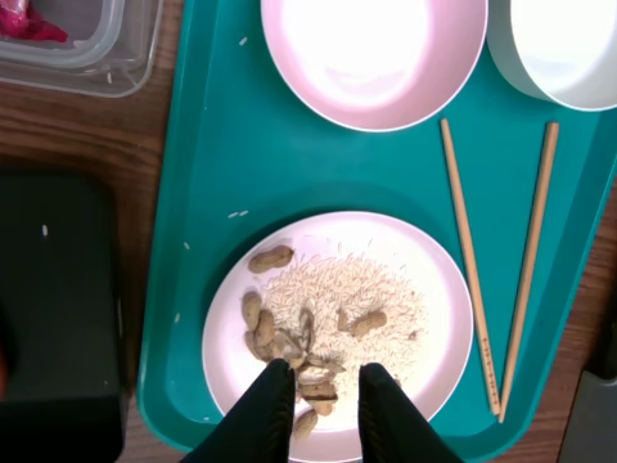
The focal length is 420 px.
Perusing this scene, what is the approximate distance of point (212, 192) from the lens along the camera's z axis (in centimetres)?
26.5

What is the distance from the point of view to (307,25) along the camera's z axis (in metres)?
0.24

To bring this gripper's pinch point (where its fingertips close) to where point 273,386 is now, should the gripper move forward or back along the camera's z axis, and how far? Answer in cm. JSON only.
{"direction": "back", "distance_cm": 1.7}

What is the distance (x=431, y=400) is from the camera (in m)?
0.31

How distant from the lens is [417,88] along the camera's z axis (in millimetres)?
245

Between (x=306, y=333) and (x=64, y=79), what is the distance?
0.21 m

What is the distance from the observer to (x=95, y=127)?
0.25m

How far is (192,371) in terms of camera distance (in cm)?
29.0

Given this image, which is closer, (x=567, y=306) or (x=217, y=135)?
(x=217, y=135)

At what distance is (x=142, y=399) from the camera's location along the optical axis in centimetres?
27.5

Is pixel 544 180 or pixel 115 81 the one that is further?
pixel 544 180

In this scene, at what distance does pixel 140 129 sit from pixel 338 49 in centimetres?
12.7

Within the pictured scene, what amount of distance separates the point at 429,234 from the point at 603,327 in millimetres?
188

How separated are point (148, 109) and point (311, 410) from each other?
232 millimetres

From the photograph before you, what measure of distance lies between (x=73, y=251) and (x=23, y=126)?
0.08 meters

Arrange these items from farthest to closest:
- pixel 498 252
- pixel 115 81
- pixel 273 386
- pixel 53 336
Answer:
pixel 498 252, pixel 53 336, pixel 115 81, pixel 273 386

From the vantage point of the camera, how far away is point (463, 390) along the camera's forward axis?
0.33 meters

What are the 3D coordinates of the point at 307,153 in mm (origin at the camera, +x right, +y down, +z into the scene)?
(0, -50, 268)

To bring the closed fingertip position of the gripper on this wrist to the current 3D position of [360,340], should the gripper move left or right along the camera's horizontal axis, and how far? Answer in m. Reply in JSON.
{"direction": "right", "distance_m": 0.033}

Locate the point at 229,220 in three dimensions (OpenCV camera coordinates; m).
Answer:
(-0.050, -0.007, 0.271)

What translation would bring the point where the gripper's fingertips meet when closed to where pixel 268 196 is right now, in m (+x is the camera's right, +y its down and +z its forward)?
(-0.029, -0.057, 0.175)

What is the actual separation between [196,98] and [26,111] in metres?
0.10

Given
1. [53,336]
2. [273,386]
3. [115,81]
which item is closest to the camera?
[273,386]

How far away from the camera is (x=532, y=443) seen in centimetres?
35.6

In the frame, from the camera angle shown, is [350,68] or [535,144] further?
[535,144]

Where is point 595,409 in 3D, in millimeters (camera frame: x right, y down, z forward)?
(238, 148, 332)

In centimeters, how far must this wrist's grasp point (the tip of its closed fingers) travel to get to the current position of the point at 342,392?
22.3
